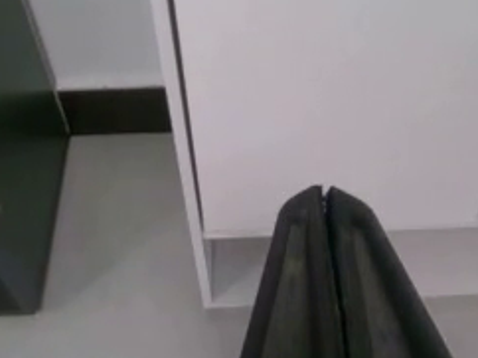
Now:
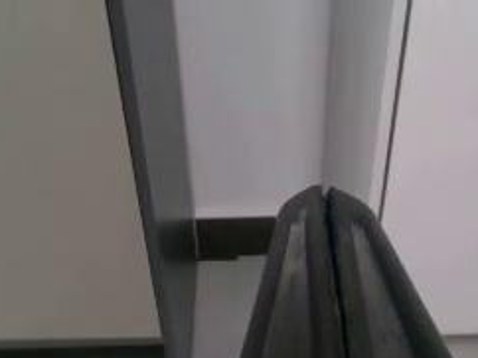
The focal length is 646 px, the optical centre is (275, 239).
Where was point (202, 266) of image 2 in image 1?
[75, 141]
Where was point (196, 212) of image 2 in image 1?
[58, 83]
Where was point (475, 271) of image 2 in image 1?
[314, 170]
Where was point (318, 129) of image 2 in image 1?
out of view
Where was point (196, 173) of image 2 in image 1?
[47, 41]
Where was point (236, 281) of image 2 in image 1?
[108, 161]
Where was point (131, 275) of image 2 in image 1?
out of view
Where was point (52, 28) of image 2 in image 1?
out of view
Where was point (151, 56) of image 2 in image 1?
out of view
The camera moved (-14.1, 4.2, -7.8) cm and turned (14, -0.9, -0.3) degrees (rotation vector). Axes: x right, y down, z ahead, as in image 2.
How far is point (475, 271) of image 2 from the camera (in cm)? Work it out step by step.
Same point in image 1: (314, 170)
Lens distortion: small
Without the rotation = (314, 170) rotated by (-14, 0.9, 0.3) degrees = (324, 329)
Parallax in x = 324 - 475 = -151 px
Pixels from centre = 324 - 275 = 49 px
Depth = (focal length * move right - pixels from centre * move ahead) / parallax = (646 * (-14.1) - 49 * (-7.8)) / (-151) = (-9108.6 - (-382.2)) / (-151) = -8726.4 / (-151) = 57.8 cm
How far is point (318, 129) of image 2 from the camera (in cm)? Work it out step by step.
Same point in image 1: out of view, so can't triangulate
Depth by eye: about 79.2 cm
